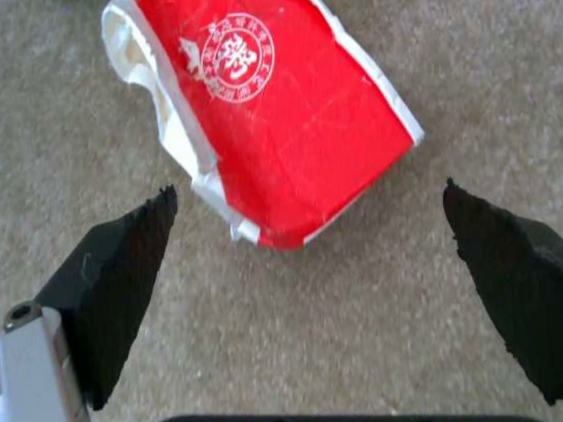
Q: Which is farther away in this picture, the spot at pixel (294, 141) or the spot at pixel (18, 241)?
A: The spot at pixel (18, 241).
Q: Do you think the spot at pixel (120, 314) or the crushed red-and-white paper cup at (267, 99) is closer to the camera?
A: The spot at pixel (120, 314).
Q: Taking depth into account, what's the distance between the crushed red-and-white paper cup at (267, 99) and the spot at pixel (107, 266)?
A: 4.2 in.
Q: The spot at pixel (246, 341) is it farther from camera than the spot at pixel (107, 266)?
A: Yes.
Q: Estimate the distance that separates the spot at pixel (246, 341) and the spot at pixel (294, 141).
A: 3.5 in.
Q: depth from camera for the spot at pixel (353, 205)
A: 7.2 in.
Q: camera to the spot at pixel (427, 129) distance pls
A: 6.9 in.
